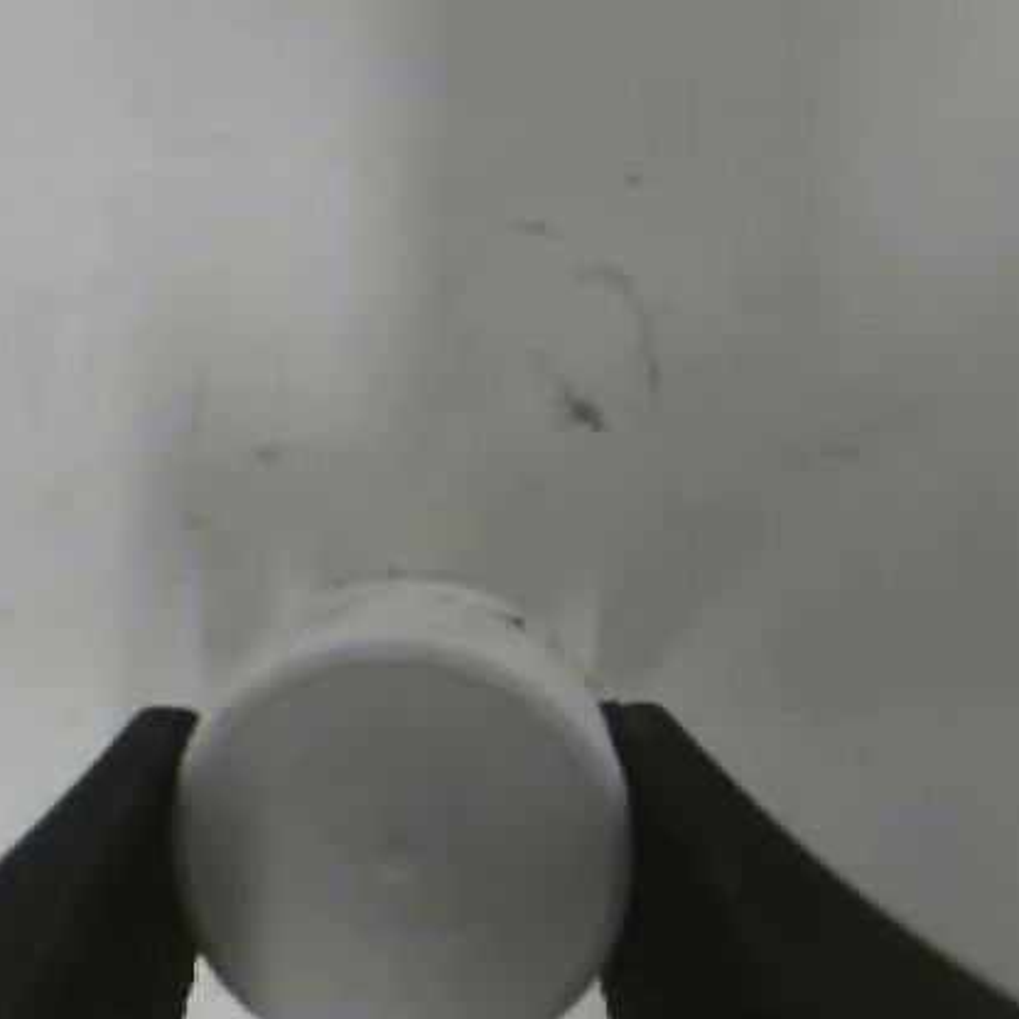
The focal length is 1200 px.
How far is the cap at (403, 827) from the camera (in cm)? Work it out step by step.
Actual size ≈ 3.6 cm
Edges: (246, 670), (575, 1000)
Apparent size = √((575 − 246)² + (1000 − 670)²) = 466 px
Distance from the camera = focal length × actual size / apparent size = 1200 × 3.6 / 466 = 9.3 cm
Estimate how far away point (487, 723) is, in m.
0.091
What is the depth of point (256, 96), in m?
0.125
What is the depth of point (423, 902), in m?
0.093
